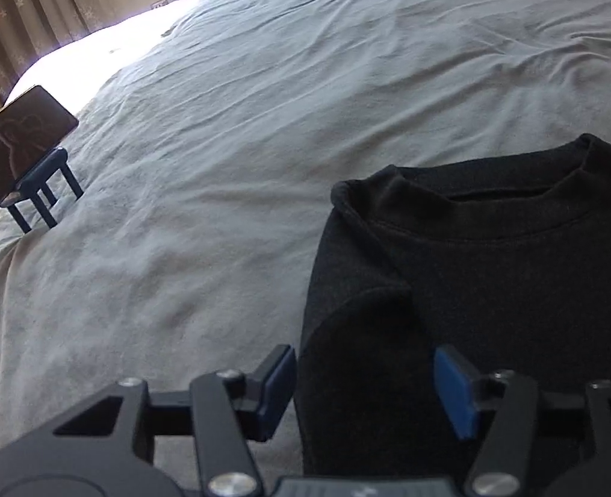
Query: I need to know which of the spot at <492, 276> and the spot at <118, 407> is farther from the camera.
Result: spot at <492, 276>
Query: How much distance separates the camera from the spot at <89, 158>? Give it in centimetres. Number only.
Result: 46.6
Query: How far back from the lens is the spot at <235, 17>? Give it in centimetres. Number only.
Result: 70.0
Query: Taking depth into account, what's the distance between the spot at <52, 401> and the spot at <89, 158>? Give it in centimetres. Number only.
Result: 31.6
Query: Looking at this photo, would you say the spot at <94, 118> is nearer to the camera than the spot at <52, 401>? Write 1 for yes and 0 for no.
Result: 0
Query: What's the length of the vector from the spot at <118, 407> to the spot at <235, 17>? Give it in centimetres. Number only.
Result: 75.3
